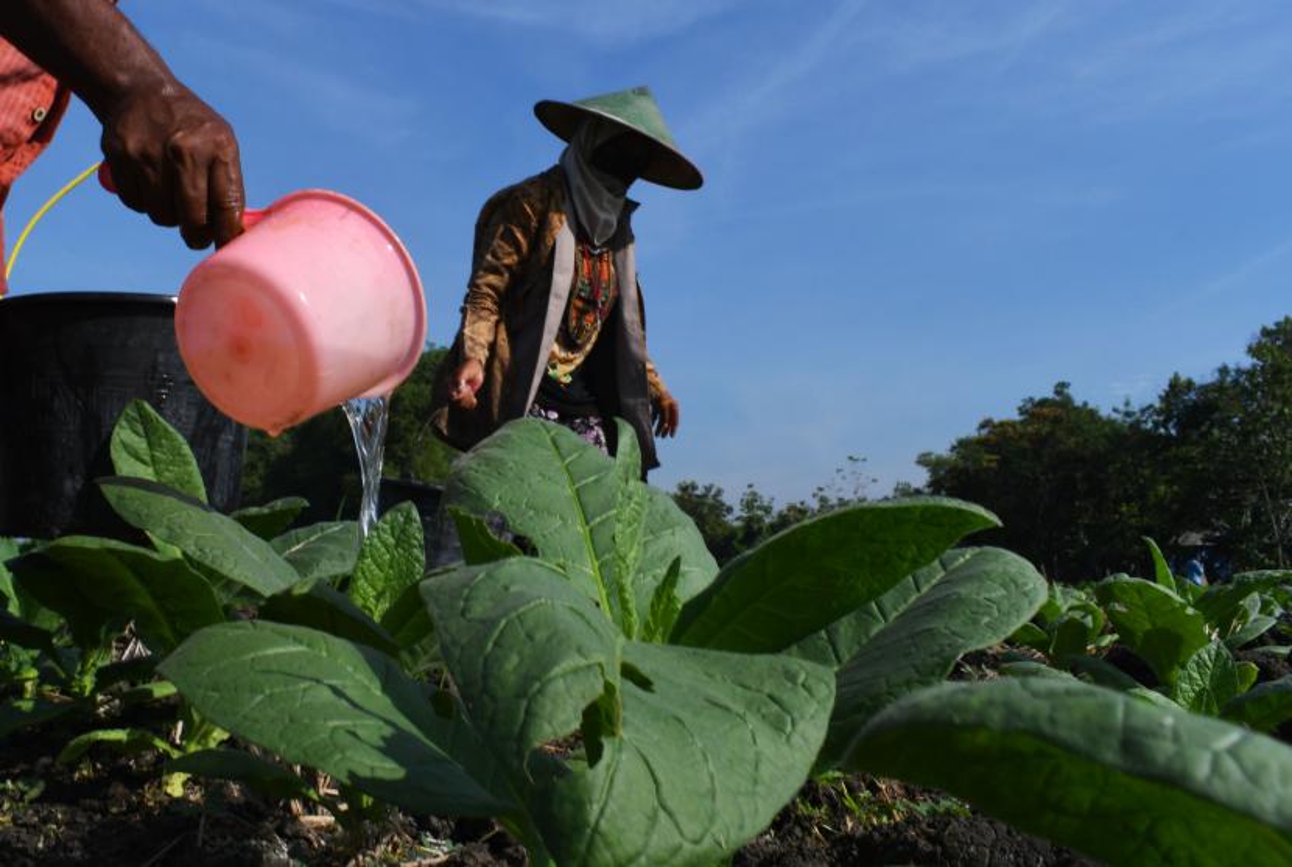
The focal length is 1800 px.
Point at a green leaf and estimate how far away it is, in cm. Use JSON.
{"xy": [327, 712], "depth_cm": 105.6}
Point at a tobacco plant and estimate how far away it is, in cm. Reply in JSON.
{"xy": [623, 657], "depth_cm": 103.1}
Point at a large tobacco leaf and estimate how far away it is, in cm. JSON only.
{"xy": [624, 716], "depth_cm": 98.0}
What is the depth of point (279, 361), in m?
1.572
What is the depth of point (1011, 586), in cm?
116.8
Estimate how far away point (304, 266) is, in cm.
154.5
